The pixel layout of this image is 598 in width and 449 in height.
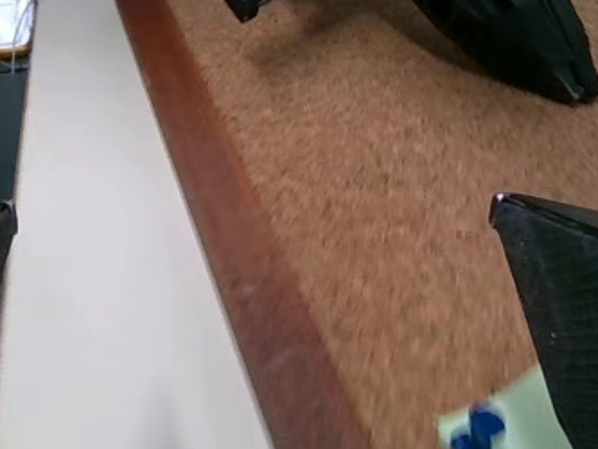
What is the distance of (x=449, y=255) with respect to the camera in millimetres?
178

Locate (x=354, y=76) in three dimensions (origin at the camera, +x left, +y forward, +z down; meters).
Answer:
(-0.017, 0.222, -0.046)

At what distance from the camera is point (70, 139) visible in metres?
0.223

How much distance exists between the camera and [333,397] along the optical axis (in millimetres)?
155

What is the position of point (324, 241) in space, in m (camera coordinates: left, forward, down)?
(-0.006, 0.182, 0.004)

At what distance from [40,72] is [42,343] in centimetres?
11.5

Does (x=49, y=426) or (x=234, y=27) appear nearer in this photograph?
(x=49, y=426)

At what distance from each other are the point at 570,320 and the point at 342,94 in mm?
137

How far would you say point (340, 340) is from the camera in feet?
0.541

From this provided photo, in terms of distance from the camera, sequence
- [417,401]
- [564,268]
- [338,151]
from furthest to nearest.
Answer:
1. [338,151]
2. [417,401]
3. [564,268]

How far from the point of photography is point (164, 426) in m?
0.163

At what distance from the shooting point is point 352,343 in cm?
16.4

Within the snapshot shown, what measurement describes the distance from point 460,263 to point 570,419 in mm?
85

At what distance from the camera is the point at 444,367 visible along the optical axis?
160 millimetres

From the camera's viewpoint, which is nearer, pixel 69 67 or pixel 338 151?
pixel 338 151

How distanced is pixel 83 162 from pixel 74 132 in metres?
0.016

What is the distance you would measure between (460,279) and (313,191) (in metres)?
0.044

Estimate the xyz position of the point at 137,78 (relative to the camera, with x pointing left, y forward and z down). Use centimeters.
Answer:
(5.7, 24.1, -5.1)

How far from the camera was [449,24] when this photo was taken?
21.2 cm

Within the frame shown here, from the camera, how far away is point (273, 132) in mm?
208

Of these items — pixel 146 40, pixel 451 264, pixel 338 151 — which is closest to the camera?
pixel 451 264

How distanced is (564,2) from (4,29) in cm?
138.7

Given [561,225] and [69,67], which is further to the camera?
[69,67]
